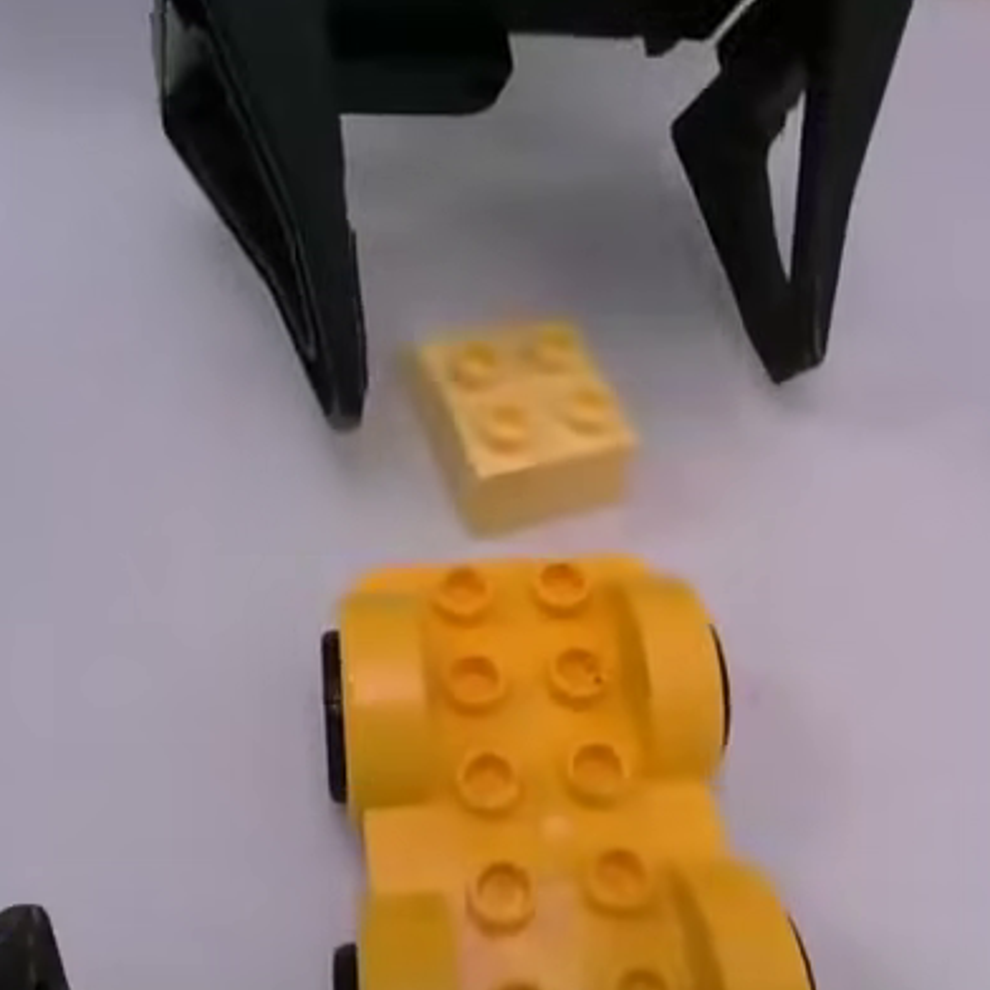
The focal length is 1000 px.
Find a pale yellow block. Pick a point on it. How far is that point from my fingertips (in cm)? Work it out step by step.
Where the fingertips would meet: pixel (548, 958), depth: about 9.5 cm
Pale yellow block: pixel (529, 430), depth: about 18.1 cm
Forward = object depth - fingertip depth = 18.1 - 9.5 = 8.6 cm
Right of the fingertips: about -0.3 cm
Down from the fingertips: about -6.5 cm
Total distance = sqrt(forward^2 + right^2 + down^2) = sqrt(8.6^2 + (-0.3)^2 + (-6.5)^2) = 10.8 cm
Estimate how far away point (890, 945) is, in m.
0.159
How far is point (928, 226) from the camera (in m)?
0.272
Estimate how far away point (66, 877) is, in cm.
14.8
